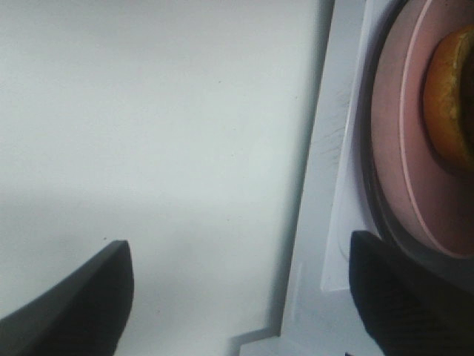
is the burger too far away for the fingertips if they can only reach 15 cm?
A. No
B. Yes
Answer:
B.
Assuming the gripper stays put, which way should the plate at [392, 148] be moved to align with it? Choose left or right.
A. right
B. left
Answer:
B.
Does forward motion of 5.6 cm put the gripper's fingertips on the near side of the point level with the plate at [392, 148]?
A. No
B. Yes
Answer:
B.
